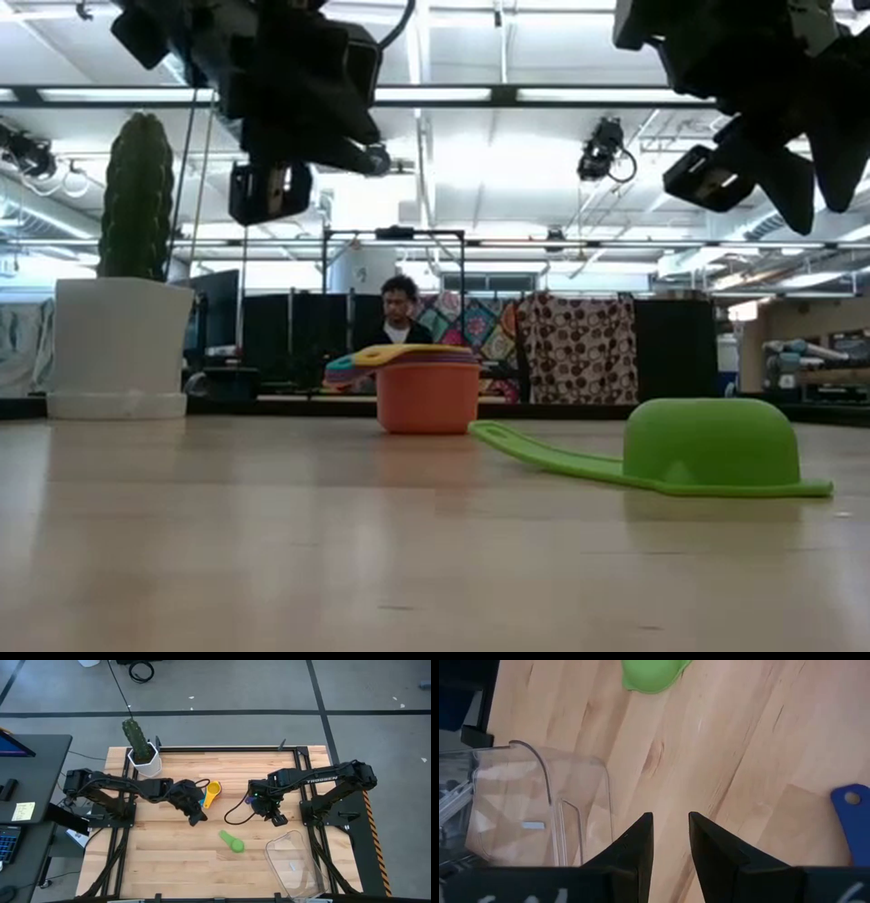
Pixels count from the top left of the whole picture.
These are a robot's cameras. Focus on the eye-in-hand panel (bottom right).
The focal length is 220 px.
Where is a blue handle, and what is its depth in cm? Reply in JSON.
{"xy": [851, 821], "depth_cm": 18.2}
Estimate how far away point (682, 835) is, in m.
0.241
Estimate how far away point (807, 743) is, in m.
0.196
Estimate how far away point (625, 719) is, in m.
0.246
